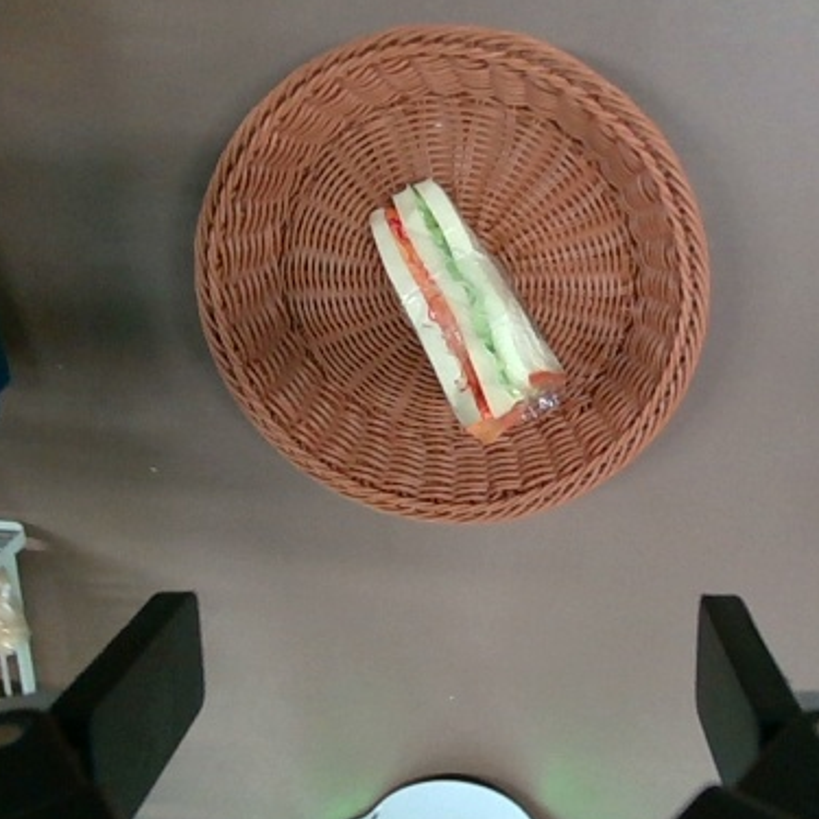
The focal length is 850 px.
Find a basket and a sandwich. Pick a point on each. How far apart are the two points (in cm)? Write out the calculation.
Basket: at (298, 193), depth ~ 50.7 cm
Sandwich: at (466, 335), depth ~ 43.8 cm
Offset in the image plane ~ 13.5 cm
Depth offset = 50.7 - 43.8 = 6.9 cm
Total distance = sqrt(offset in the image plane**2 + depth offset**2) = sqrt(13.5**2 + 6.9**2) = 15.2 cm
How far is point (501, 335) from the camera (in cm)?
43.6
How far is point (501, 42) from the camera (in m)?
0.43
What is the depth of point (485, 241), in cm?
50.4
